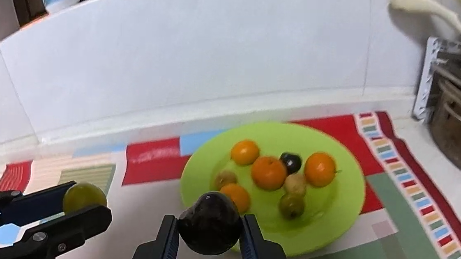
Does the dark avocado span less than 10 mm in width?
A: Yes
B: No
B
Which horizontal direction should the plate near (349, 196) be moved so that it is in the centre of the image, not off to one side?
A: right
B: left
B
Taking the plate near (349, 196) as the fixed target, in which direction, right or left, must the dark avocado travel within the frame?
A: left
B: right
B
Tell me whether the plate near (349, 196) has to head closer to the camera or farther from the camera to reach the dark avocado.
A: farther
B: closer
B
